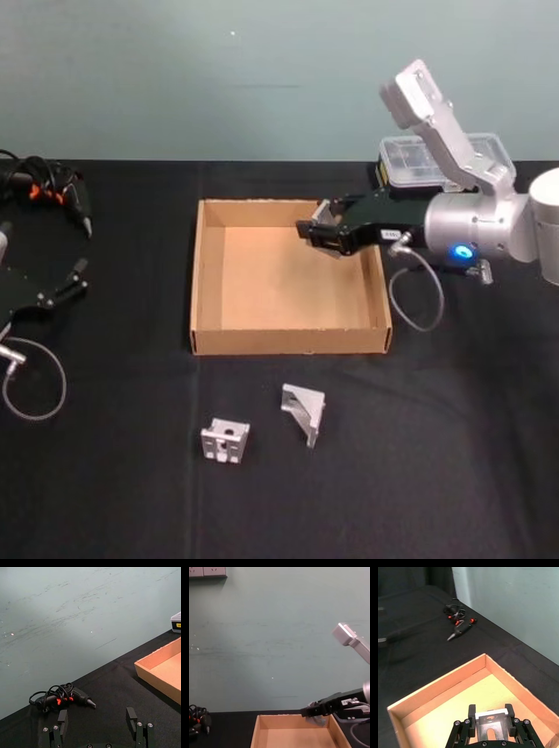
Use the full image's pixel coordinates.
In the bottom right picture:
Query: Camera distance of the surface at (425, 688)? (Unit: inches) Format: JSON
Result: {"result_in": 10.5}
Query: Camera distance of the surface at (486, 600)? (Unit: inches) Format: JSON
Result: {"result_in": 35.6}
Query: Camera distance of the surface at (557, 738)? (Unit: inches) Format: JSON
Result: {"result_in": 8.9}
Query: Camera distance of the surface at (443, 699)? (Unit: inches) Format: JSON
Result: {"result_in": 11.4}
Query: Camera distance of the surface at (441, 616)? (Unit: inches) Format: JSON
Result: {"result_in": 20.3}
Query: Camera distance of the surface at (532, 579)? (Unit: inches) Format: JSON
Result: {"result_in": 22.7}
